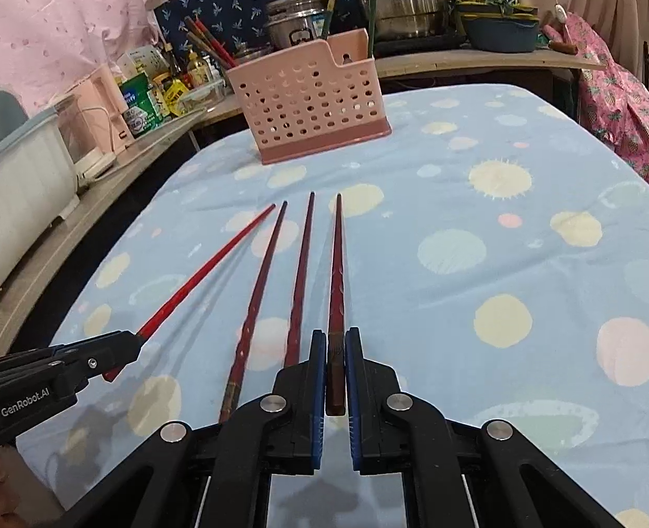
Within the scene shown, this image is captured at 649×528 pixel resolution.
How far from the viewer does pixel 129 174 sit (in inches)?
18.34

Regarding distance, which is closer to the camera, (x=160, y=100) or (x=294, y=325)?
(x=294, y=325)

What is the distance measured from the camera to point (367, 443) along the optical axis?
0.222 ft

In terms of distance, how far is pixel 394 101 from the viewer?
1.646 ft

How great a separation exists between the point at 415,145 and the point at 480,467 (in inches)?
13.80

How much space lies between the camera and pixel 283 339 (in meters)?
0.204

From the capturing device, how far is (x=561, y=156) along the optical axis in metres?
0.256

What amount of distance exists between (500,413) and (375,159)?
29.2cm

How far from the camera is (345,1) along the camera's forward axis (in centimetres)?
92.0

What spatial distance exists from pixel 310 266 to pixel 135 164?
444 mm

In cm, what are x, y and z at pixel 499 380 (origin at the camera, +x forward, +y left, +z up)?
(13.9, -8.9, -6.0)

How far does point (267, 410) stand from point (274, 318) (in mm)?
145

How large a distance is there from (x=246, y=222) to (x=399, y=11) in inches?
30.82

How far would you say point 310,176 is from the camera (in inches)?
13.82

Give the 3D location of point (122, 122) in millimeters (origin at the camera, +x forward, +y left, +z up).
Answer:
(688, 554, 380)

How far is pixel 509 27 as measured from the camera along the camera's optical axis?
544 millimetres

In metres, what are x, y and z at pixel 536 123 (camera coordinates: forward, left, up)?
(0.324, -0.275, 0.184)

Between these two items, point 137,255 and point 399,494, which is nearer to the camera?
point 399,494

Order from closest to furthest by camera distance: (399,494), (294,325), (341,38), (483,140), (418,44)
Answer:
1. (399,494)
2. (294,325)
3. (483,140)
4. (341,38)
5. (418,44)

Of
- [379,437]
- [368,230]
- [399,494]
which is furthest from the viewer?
[368,230]

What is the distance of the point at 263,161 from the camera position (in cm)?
44.1

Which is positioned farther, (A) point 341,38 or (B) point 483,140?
(A) point 341,38

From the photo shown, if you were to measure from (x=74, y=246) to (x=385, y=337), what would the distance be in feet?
1.391
